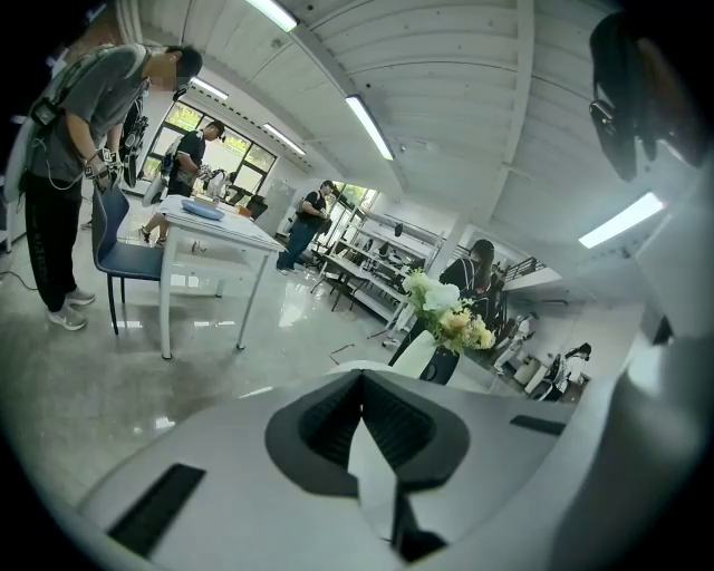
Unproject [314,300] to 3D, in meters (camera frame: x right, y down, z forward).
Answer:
(-0.636, 0.236, 2.463)

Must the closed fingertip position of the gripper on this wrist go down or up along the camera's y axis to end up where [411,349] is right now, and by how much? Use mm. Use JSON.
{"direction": "down", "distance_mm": 119}

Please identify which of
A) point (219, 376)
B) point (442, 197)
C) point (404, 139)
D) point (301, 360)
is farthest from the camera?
point (442, 197)

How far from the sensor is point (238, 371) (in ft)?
2.733

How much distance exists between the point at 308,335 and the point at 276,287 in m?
0.987

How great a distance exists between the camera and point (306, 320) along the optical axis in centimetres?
184.9

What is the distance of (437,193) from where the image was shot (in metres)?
3.057

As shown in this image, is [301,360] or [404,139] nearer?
[301,360]

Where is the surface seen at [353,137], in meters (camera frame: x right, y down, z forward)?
(-0.064, -2.738, 2.534)

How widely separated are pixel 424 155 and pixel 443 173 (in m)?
0.461

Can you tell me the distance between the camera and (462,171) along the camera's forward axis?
2.043 metres

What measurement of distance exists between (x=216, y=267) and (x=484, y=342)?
3.674 ft

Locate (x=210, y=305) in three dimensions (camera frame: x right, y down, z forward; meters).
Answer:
(-1.256, 0.174, 1.173)

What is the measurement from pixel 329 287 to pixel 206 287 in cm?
231.0

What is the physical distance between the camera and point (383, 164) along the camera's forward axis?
303.7 centimetres

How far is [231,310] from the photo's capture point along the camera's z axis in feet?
4.231

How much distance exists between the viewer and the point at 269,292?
1970 mm

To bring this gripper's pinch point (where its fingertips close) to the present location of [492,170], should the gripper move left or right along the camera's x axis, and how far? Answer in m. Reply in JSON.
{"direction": "right", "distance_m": 1.831}

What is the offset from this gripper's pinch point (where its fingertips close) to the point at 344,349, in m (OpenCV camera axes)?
(-0.137, 0.623, 1.571)

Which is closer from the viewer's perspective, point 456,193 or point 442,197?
point 456,193

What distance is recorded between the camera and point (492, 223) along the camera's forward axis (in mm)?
2545

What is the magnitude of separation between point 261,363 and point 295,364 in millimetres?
256

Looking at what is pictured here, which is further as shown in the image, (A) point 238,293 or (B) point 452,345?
(A) point 238,293

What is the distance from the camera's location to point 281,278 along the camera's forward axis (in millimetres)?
2605

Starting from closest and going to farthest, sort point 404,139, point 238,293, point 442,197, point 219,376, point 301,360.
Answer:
point 219,376
point 301,360
point 238,293
point 404,139
point 442,197

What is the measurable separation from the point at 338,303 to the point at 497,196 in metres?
2.974

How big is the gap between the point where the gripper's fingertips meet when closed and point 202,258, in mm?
1019
